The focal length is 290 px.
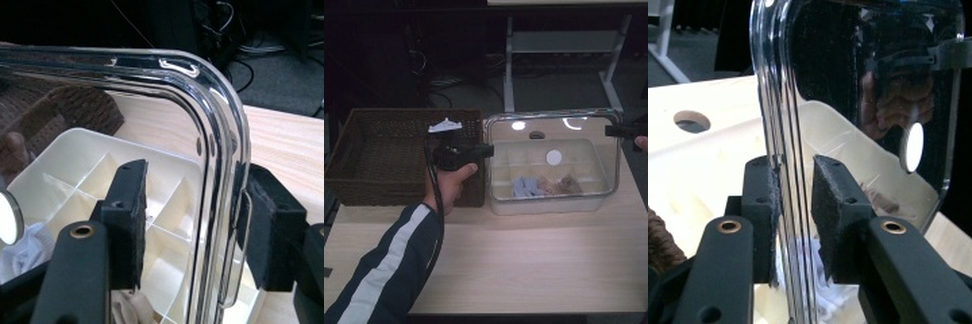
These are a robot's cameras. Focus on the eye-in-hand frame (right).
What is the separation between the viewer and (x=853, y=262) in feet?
0.259

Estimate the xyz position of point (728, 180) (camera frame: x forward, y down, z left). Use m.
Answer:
(0.330, 0.021, 0.095)

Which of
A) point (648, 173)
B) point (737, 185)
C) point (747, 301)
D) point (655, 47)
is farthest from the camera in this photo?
point (655, 47)

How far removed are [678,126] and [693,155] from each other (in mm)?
66

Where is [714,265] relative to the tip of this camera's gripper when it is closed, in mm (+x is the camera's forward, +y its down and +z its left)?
(-58, 13, 11)

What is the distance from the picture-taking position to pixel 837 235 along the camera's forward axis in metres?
0.076

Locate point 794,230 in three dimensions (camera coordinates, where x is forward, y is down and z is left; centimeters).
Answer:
(9.2, 2.1, 0.5)

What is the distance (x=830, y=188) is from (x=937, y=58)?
251 millimetres

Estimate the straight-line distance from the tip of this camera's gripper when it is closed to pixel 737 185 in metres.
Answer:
0.231

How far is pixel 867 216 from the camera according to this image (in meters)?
0.077

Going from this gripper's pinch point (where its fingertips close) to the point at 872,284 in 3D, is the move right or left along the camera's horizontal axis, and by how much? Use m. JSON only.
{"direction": "right", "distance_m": 0.022}

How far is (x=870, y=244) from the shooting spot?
7.1 cm

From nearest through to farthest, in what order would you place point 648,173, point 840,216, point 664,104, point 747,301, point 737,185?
1. point 747,301
2. point 840,216
3. point 648,173
4. point 737,185
5. point 664,104

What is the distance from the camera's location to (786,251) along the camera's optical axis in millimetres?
92

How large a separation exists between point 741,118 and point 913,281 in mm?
409

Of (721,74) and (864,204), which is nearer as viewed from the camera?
(864,204)

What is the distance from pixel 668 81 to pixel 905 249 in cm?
173.0

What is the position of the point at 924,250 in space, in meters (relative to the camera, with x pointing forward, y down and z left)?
(0.066, 0.019, -0.024)

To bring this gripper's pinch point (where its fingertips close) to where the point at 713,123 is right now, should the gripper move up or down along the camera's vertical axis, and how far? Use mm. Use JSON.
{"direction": "up", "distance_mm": 62}

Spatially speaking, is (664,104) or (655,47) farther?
(655,47)

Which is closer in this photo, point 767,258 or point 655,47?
point 767,258

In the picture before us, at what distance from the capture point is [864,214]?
0.252 ft

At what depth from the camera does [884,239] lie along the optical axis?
6.8cm

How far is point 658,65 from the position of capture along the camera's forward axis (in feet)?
5.210

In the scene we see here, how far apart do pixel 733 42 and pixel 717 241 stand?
1.682m

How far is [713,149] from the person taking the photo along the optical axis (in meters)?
0.352
